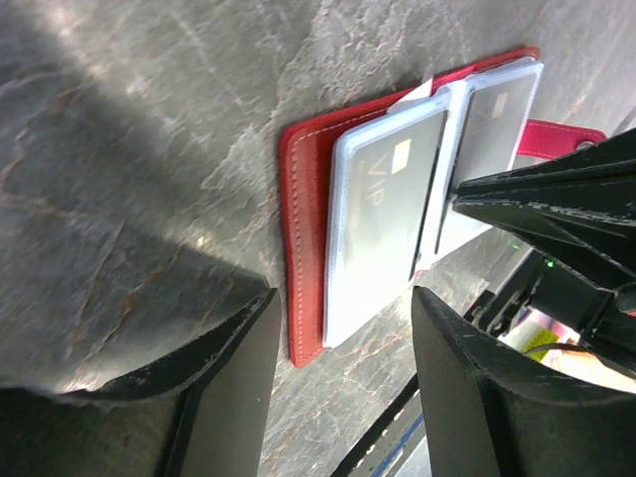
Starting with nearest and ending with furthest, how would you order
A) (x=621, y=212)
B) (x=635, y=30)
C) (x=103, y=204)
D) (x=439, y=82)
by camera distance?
(x=103, y=204)
(x=621, y=212)
(x=439, y=82)
(x=635, y=30)

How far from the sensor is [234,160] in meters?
0.115

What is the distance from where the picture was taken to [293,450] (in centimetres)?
22.7

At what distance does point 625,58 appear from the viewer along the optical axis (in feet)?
1.120

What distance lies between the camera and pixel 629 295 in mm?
174

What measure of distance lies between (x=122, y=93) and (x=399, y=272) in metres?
0.138

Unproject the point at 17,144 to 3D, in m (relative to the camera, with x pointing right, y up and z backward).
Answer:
(-0.053, 0.017, -0.080)

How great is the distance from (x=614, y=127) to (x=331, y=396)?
415mm

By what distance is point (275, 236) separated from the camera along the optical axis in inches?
5.51

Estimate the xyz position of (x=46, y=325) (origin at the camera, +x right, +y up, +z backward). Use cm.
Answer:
(-6.0, -1.9, -10.0)

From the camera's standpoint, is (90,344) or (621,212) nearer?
(90,344)

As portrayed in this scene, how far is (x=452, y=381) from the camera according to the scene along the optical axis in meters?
0.087

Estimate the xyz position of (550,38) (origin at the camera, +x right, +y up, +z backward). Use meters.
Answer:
(0.121, 0.104, -0.219)

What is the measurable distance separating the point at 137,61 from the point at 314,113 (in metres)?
0.052

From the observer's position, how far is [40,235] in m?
0.090

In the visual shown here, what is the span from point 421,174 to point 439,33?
0.164 ft

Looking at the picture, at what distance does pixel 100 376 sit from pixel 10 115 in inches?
2.72

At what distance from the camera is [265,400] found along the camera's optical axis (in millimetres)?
120

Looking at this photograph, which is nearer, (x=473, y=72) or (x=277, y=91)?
(x=277, y=91)

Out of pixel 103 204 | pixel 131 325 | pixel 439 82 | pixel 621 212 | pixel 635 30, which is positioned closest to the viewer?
pixel 103 204

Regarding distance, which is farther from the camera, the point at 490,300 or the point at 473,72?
the point at 490,300

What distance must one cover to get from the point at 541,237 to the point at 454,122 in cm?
7.0

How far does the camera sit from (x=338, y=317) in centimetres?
17.5
